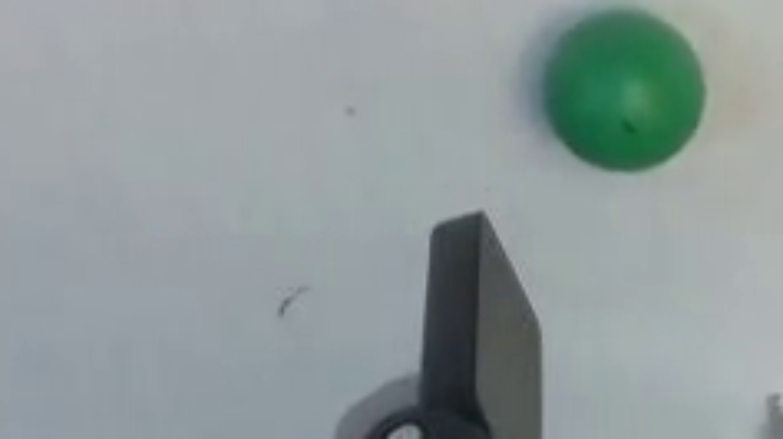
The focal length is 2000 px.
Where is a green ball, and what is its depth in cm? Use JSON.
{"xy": [626, 87], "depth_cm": 53.4}
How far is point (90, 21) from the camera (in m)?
0.56
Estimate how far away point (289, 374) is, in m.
0.64
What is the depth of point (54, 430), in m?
0.66
